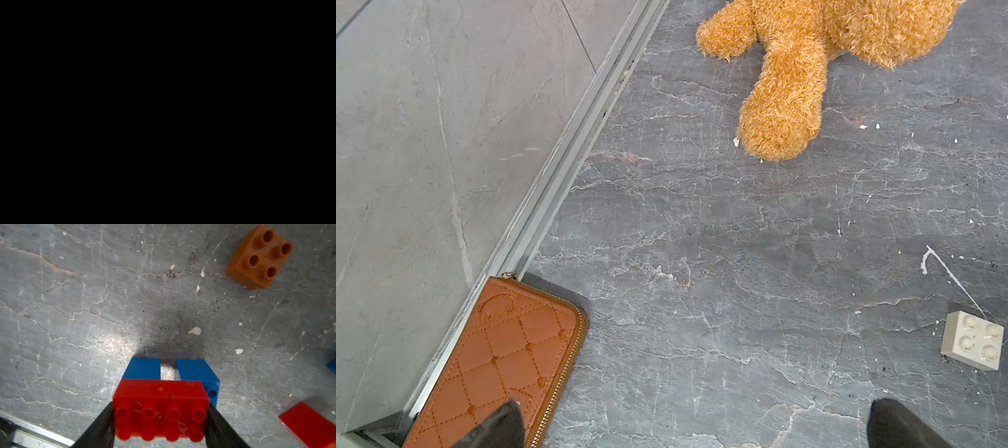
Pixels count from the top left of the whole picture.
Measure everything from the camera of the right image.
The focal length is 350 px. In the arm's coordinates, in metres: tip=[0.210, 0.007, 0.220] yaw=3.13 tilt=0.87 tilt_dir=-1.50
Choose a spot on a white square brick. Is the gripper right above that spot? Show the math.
White square brick: at (972, 338)
Where the gripper would land: (726, 400)
Error right in the image ≈ 0.188 m
Error up in the image ≈ 0.040 m
Image right, in the arm's axes = (cos(yaw), sin(yaw)) = (cos(3.13), sin(3.13)) = (-1.000, 0.012)
Image up, in the arm's axes = (-sin(yaw), cos(yaw)) = (-0.012, -1.000)
Move = error right · image right + error up · image up = 0.188 · (-1.000, 0.012) + 0.040 · (-0.012, -1.000) = (-0.188, -0.038) m
Target = tip + move = (0.210, 0.007) + (-0.188, -0.038) = (0.022, -0.031) m
Length of the move = √((-0.188)² + (-0.038)²) = 0.192 m
Lined up (within 0.02 m)? 0.192 ≥ 0.02, so no
